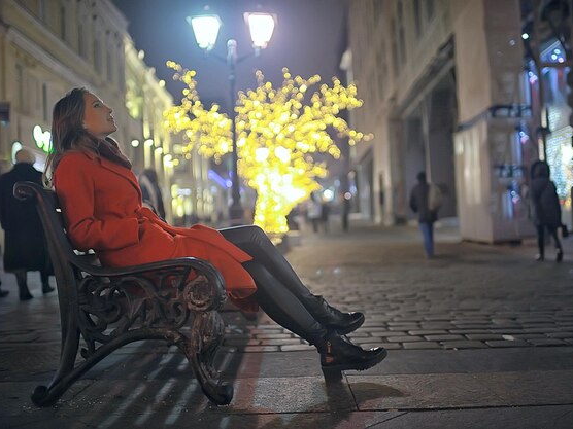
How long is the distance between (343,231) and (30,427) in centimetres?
2401

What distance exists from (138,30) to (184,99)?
1404cm

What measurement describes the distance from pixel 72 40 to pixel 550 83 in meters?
17.5

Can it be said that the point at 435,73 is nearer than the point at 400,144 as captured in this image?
Yes

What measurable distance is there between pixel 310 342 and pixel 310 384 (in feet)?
0.76

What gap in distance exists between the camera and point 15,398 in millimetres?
3069

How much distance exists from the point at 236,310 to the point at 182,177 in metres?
54.6

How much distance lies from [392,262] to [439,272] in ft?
6.19

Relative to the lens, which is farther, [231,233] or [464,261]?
[464,261]

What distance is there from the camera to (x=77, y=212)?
2.82m

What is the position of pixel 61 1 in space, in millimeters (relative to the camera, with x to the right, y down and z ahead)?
(-8397, -7960, 21872)

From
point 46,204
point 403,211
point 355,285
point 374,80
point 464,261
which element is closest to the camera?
point 46,204

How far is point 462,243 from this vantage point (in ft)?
50.0

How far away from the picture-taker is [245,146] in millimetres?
19819

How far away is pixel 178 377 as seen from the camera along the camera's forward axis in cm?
346

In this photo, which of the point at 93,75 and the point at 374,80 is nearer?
the point at 93,75

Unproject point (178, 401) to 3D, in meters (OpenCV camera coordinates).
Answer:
(-0.55, 0.95, 2.97)

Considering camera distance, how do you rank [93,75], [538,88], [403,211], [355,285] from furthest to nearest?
[403,211], [93,75], [538,88], [355,285]

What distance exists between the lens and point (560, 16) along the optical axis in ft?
50.7

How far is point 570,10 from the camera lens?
574 inches

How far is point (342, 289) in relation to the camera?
7282mm

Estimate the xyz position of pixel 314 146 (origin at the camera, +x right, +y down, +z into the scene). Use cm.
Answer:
(100, -239, 2036)

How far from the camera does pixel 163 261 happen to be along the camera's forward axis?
2.74 m
